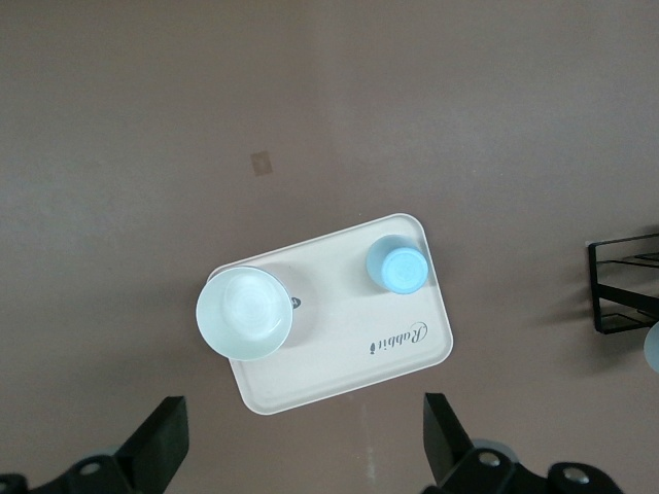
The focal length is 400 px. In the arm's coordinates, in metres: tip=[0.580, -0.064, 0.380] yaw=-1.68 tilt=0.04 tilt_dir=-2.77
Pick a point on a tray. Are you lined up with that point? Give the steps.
Tray: pixel (360, 334)
Where the gripper would land: (320, 263)
Gap right in the image ~ 0.052 m
Gap up in the image ~ -0.101 m
Image right, in the arm's axes = (cos(yaw), sin(yaw)) = (cos(-1.68), sin(-1.68)) = (-0.109, -0.994)
Image up, in the arm's axes = (-sin(yaw), cos(yaw)) = (0.994, -0.109)
Move = gap right * image right + gap up * image up = 0.052 * (-0.109, -0.994) + (-0.101) * (0.994, -0.109) = (-0.106, -0.041) m
Goal = tip + move = (0.580, -0.064) + (-0.106, -0.041) = (0.474, -0.105) m
Distance to move = sqrt((-0.106)**2 + (-0.041)**2) = 0.114 m
Lined up (within 0.02 m)? 0.114 >= 0.02, so no
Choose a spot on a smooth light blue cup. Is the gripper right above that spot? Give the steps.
Smooth light blue cup: pixel (396, 265)
Where the gripper would land: (320, 263)
Gap right in the image ~ 0.089 m
Gap up in the image ~ 0.010 m
Image right, in the arm's axes = (cos(yaw), sin(yaw)) = (cos(-1.68), sin(-1.68)) = (-0.109, -0.994)
Image up, in the arm's axes = (-sin(yaw), cos(yaw)) = (0.994, -0.109)
Move = gap right * image right + gap up * image up = 0.089 * (-0.109, -0.994) + 0.010 * (0.994, -0.109) = (0.000, -0.090) m
Goal = tip + move = (0.580, -0.064) + (0.000, -0.090) = (0.580, -0.154) m
Distance to move = sqrt(0.000**2 + (-0.090)**2) = 0.090 m
Lined up (within 0.02 m)? 0.090 >= 0.02, so no
